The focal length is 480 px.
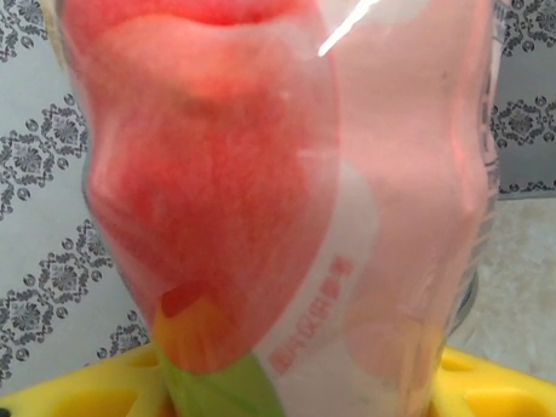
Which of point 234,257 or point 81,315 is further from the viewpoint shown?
point 81,315

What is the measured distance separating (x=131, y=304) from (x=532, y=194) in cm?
58.8

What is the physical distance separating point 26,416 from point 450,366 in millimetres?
64

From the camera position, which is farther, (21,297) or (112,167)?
(21,297)

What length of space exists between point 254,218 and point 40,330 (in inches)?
23.55

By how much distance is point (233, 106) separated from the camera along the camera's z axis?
4.3cm

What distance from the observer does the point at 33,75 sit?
567 millimetres

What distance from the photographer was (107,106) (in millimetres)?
48

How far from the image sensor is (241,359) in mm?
49

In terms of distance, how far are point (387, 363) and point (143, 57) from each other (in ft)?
0.128

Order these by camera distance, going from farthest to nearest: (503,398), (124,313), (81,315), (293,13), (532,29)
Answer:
(124,313) > (81,315) > (532,29) > (503,398) > (293,13)

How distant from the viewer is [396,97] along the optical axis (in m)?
0.044

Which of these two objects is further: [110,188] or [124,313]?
[124,313]

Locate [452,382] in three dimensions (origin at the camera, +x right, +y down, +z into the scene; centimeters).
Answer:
(2.7, 2.7, 7.3)

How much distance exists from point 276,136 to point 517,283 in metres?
0.551

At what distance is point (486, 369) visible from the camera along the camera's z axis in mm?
77

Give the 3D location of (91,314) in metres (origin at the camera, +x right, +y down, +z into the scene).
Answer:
(-0.232, 0.132, 0.607)

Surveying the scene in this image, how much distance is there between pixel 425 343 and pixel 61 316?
1.980ft

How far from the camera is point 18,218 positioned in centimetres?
54.8

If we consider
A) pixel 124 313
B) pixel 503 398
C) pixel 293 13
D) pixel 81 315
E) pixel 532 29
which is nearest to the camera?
pixel 293 13

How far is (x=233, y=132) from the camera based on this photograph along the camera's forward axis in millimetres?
43

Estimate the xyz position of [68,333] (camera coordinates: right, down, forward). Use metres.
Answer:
(-0.250, 0.150, 0.583)

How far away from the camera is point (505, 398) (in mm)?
71
